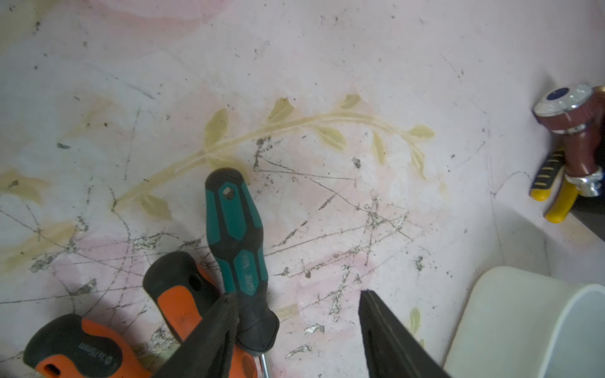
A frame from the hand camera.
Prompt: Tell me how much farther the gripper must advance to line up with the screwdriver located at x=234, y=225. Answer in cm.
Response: 3 cm ahead.

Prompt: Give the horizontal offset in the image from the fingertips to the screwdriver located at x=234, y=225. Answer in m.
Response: Probably 0.04 m left.

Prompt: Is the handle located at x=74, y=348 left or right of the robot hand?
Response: Should be left.

